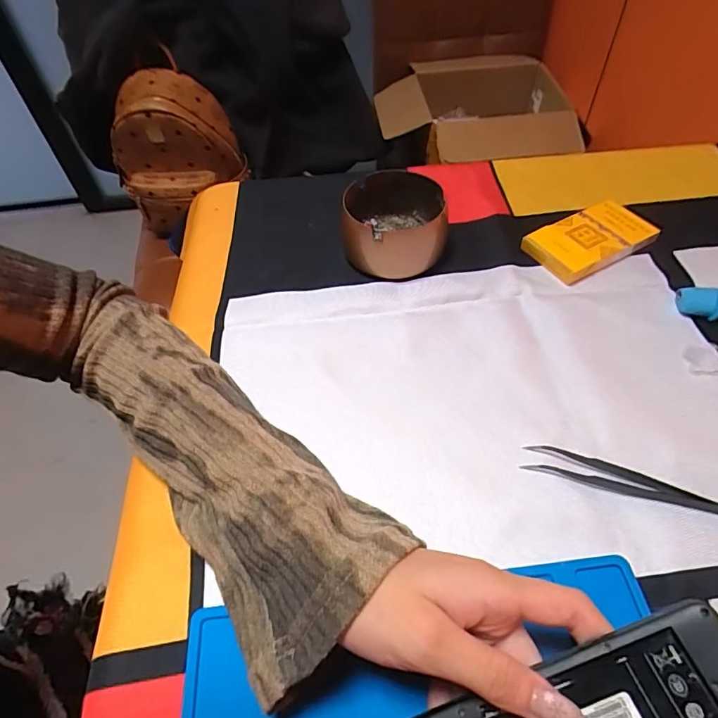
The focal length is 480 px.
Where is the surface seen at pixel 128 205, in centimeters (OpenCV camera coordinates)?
(-83.0, -55.4, 172.2)

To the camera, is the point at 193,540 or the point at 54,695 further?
the point at 54,695

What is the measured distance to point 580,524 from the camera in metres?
0.268

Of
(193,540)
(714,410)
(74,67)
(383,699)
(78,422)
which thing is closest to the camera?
(383,699)

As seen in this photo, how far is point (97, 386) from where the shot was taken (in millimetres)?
298

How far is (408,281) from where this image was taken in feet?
1.288

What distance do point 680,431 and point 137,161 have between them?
34.06 inches

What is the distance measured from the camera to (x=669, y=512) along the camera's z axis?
26.8 cm

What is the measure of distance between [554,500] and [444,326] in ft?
0.475

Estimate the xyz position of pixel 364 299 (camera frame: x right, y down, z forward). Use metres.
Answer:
(0.004, -0.048, 0.385)

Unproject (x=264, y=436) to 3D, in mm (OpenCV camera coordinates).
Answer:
(-50, 41, 255)

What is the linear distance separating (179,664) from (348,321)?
0.239m

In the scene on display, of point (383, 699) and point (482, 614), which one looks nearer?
point (482, 614)

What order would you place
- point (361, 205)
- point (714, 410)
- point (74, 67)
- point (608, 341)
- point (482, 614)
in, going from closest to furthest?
point (482, 614) < point (714, 410) < point (608, 341) < point (361, 205) < point (74, 67)

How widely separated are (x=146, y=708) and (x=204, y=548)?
2.88 inches

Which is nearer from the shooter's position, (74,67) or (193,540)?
(193,540)

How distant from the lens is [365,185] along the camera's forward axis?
0.409 m

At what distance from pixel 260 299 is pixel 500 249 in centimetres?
21.0

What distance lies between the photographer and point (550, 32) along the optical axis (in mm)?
1176

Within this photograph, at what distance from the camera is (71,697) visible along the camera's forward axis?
356 mm

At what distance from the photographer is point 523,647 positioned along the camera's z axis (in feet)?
0.658

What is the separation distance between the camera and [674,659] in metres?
0.182

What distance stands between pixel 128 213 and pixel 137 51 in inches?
44.06
